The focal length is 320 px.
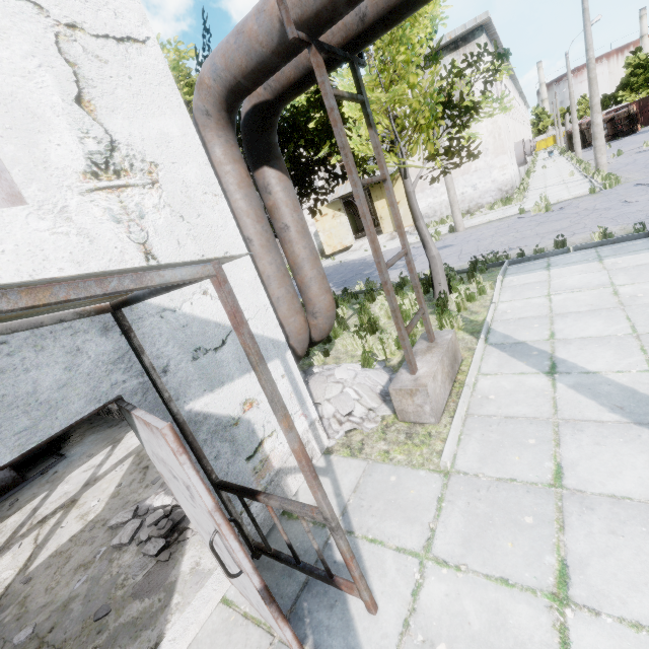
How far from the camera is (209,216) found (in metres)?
3.65

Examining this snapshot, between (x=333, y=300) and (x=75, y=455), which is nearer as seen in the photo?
(x=333, y=300)

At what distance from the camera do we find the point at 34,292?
1177 millimetres

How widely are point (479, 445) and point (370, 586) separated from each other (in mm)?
1947

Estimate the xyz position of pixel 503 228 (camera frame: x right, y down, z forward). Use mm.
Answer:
(7942, -4252, 14398)

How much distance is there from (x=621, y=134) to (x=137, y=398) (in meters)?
51.5

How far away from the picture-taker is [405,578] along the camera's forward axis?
2.81 metres

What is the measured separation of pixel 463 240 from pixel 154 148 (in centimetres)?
1446

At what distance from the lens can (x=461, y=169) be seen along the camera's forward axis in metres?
21.8

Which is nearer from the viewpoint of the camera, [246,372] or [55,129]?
[55,129]

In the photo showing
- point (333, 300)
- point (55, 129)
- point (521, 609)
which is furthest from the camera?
point (333, 300)

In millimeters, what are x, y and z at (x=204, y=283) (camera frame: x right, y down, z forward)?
(-1296, -443, 3500)

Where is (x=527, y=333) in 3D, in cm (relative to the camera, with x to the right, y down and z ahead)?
(361, 15, 576)

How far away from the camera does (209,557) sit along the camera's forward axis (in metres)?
3.62

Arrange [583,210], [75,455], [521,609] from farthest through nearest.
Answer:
[583,210]
[75,455]
[521,609]

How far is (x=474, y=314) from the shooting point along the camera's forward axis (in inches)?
285

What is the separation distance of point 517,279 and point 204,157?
25.6 ft

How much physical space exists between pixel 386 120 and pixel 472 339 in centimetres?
465

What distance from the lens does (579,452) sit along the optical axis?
3.32m

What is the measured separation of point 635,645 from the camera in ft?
6.59

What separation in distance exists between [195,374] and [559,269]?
340 inches

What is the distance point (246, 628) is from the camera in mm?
2898

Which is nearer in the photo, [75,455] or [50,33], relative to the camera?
[50,33]
